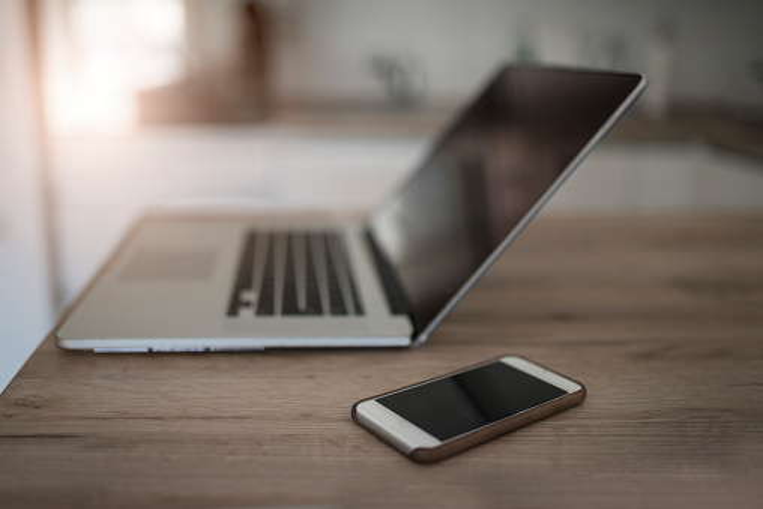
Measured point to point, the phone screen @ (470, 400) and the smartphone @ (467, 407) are 11 mm apart.
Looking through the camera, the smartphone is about 653 mm away.
